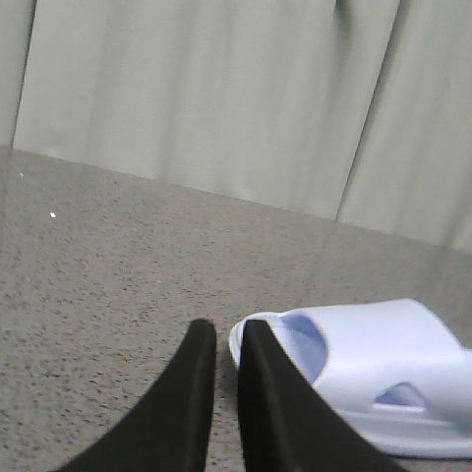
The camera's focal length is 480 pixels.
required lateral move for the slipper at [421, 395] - right
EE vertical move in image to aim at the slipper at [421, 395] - down
